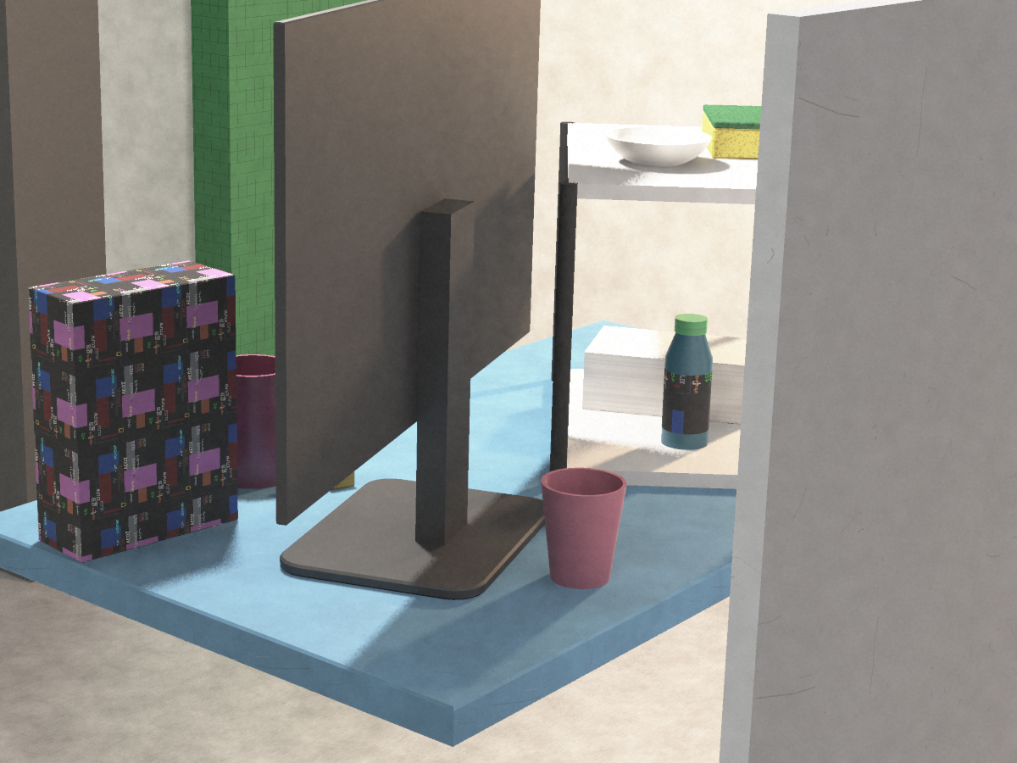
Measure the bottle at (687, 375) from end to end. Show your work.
Actual size ≈ 12.6 cm
Endpoints: (684, 449), (691, 314)
Apparent size = sqrt((691 - 684)^2 + (449 - 314)^2) = 135 px
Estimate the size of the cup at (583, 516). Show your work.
Actual size ≈ 9.7 cm
Endpoints: (583, 468), (583, 588)
Apparent size = 588 - 468 = 120 px
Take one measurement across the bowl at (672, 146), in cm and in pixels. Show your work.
Actual size ≈ 8.6 cm
Endpoints: (610, 146), (707, 146)
Apparent size = 707 - 610 = 97 px
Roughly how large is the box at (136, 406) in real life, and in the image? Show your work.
Actual size ≈ 22.1 cm
Endpoints: (131, 270), (142, 545)
Apparent size = sqrt((142 - 131)^2 + (545 - 270)^2) = 275 px
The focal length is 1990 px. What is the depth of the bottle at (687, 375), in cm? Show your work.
Distance = focal length * actual size / apparent size = 1990 * 12.6 / 135 = 185.7 cm
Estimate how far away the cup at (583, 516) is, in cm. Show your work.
Distance = focal length * actual size / apparent size = 1990 * 9.7 / 120 = 160.9 cm
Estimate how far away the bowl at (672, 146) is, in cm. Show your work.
Distance = focal length * actual size / apparent size = 1990 * 8.6 / 97 = 176.4 cm
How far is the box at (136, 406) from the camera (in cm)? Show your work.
Distance = focal length * actual size / apparent size = 1990 * 22.1 / 275 = 159.9 cm
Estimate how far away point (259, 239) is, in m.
3.93
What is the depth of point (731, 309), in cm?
409.4
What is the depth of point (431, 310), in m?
1.54
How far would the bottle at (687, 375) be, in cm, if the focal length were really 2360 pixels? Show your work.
Distance = focal length * actual size / apparent size = 2360 * 12.6 / 135 = 220.3 cm
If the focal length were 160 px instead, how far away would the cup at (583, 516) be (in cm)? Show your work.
Distance = focal length * actual size / apparent size = 160 * 9.7 / 120 = 12.9 cm
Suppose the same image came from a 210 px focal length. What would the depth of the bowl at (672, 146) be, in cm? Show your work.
Distance = focal length * actual size / apparent size = 210 * 8.6 / 97 = 18.6 cm
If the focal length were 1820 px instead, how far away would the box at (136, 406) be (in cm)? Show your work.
Distance = focal length * actual size / apparent size = 1820 * 22.1 / 275 = 146.3 cm
